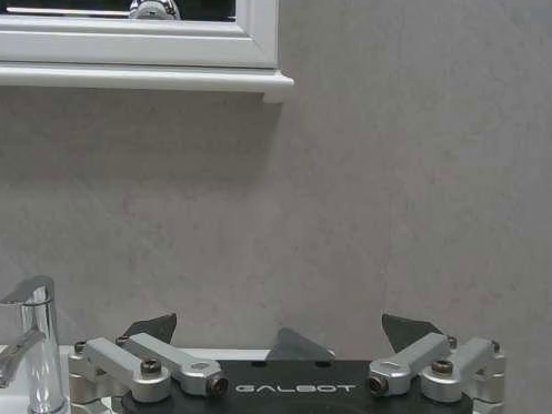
[request] Along the viewing direction, how far away is the towel seen at 297,343 (m)?
[reply] 0.609 meters.
[request] Tell me how far into the scene the spot at pixel 342,228 sits, measured from the camera. In m, please.
[reply] I'd say 0.646 meters.
[request] What is the distance between the camera and the spot at pixel 517,212 (m)?
[reply] 0.659 meters, roughly.
[request] the camera and the spot at pixel 540,40 more than 1.1 meters apart?
[reply] no
[request] Determine the distance from the towel seen at 297,343 to the spot at pixel 395,12. In m, please.
[reply] Around 0.485 meters, point to point.
[request] distance from camera to the spot at pixel 395,12 (m)?
[reply] I'd say 0.617 meters.
[request] Compute the norm of the vector from the spot at pixel 429,226 to the spot at pixel 340,209. In m, please.
[reply] Best guess: 0.137 meters.
